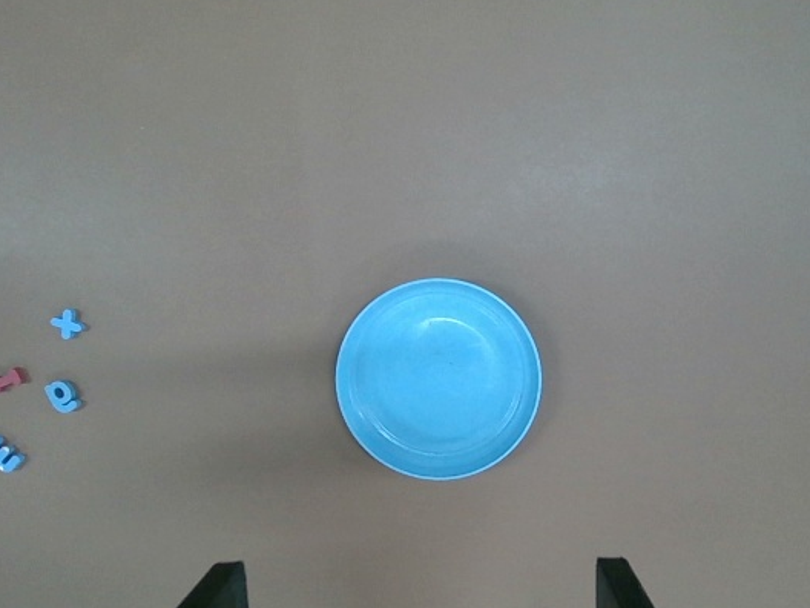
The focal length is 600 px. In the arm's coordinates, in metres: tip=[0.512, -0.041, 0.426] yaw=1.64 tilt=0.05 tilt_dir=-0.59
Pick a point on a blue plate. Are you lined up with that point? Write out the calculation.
Blue plate: at (439, 376)
Going straight down, the gripper lands at: (459, 347)
Error right in the image ≈ -0.020 m
Error up in the image ≈ -0.030 m
Image right, in the arm's axes = (cos(yaw), sin(yaw)) = (cos(1.64), sin(1.64)) = (-0.069, 0.998)
Image up, in the arm's axes = (-sin(yaw), cos(yaw)) = (-0.998, -0.069)
Move = error right × image right + error up × image up = -0.020 × (-0.069, 0.998) + (-0.030) × (-0.998, -0.069) = (0.031, -0.018) m
New position = tip + move = (0.512, -0.041) + (0.031, -0.018) = (0.543, -0.059) m
Length of the move = √(0.031² + (-0.018)²) = 0.036 m
Lined up (within 0.02 m)? 0.036 ≥ 0.02, so no
